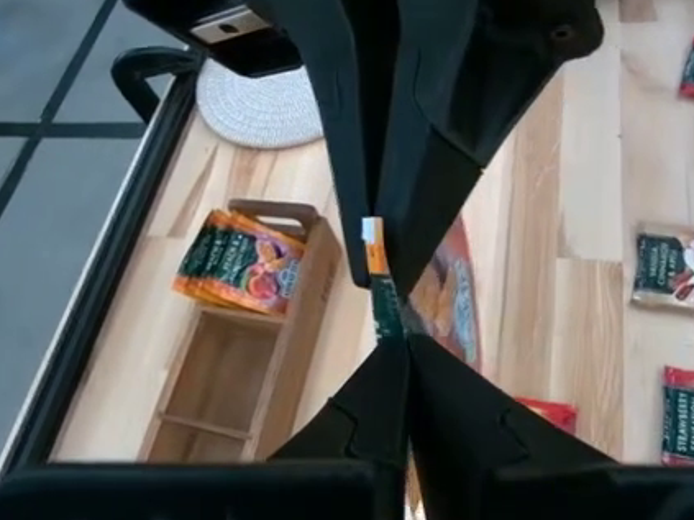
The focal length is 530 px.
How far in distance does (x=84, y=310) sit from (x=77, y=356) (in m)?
0.04

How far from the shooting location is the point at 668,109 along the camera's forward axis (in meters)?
0.41

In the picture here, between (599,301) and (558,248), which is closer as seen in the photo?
(599,301)

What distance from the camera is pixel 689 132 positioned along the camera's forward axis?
39.6 cm

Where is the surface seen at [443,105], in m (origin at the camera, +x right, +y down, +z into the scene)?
(0.019, -0.031, 0.107)

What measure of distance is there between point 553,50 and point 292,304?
0.864ft

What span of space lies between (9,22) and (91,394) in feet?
9.18

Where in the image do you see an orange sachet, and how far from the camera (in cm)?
(241, 264), 38.5 cm

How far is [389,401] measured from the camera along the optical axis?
75 millimetres

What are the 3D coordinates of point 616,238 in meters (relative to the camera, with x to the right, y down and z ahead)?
(0.192, -0.015, 0.372)

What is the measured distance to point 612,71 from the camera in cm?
44.0

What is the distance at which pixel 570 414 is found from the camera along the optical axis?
326 mm

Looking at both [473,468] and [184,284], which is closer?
[473,468]

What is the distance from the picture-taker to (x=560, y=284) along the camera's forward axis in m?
0.37

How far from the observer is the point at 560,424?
324 millimetres

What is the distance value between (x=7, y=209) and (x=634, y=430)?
214.5 cm

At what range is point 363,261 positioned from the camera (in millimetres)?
116

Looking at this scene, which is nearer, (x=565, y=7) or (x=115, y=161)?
(x=565, y=7)
